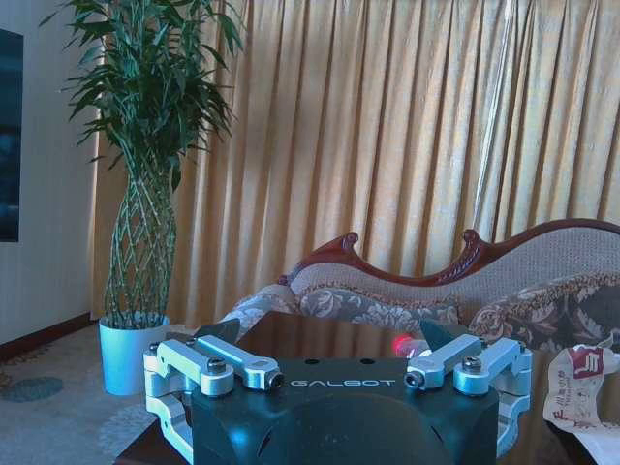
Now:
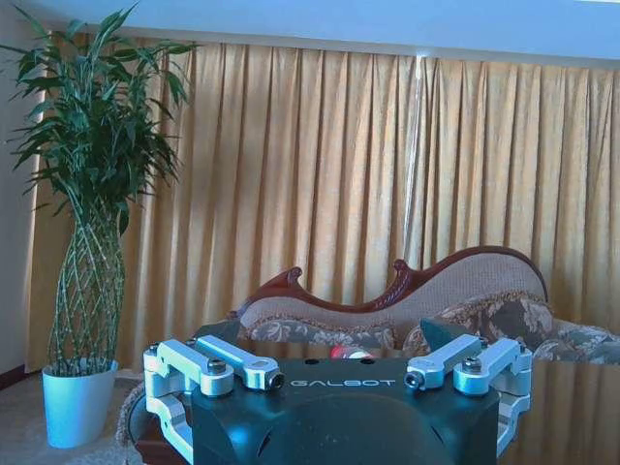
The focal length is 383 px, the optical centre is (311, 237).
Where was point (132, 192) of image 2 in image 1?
[182, 146]
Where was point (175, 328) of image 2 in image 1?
[226, 290]
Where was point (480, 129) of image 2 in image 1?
[581, 79]
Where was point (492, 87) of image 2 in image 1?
[604, 25]
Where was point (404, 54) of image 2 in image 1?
out of view
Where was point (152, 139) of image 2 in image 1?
[204, 89]
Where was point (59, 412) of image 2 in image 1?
[114, 361]
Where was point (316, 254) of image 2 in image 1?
[375, 219]
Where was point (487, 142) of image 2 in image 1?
[589, 95]
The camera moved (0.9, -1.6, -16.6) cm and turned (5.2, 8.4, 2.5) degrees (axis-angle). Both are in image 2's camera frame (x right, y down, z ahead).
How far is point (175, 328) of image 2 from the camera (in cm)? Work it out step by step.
Match in image 1: (226, 290)
Lens distortion: small
With the camera's turn undone = (226, 290) rotated by (-5.2, -8.4, -2.5) degrees = (166, 334)
Shift in x = 166 - 175 = -9 px, too small to triangulate
Depth ≈ 255.9 cm
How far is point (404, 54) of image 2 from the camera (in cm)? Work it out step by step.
Match in image 1: out of view, so can't triangulate
Depth ≈ 259.3 cm
